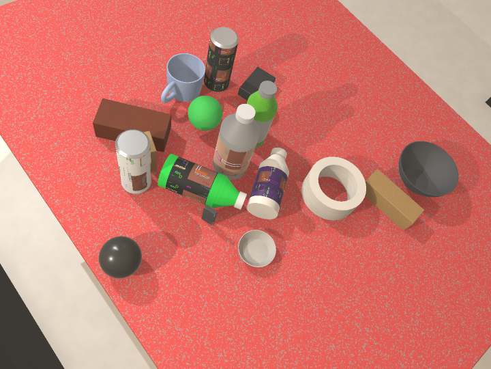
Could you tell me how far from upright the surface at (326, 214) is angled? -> Approx. 0 degrees.
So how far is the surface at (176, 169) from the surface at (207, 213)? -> Approx. 0.09 meters.
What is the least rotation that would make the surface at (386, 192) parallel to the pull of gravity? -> Approx. 89 degrees.
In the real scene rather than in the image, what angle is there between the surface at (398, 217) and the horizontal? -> Approx. 90 degrees.
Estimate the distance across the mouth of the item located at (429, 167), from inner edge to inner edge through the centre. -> Approx. 0.12 meters.
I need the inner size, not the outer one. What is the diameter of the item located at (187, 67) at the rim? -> Approx. 0.07 meters.
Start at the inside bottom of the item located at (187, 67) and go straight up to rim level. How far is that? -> Approx. 0.06 meters.
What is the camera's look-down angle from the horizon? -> Approx. 61 degrees.
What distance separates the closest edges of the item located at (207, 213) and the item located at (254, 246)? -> Approx. 0.06 meters.
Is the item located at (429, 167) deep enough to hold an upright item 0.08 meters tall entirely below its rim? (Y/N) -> N.
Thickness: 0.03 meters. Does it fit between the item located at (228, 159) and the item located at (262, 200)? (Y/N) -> N.
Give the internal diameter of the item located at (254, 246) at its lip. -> Approx. 0.06 meters.
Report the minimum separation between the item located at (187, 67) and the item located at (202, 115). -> Approx. 0.02 meters.
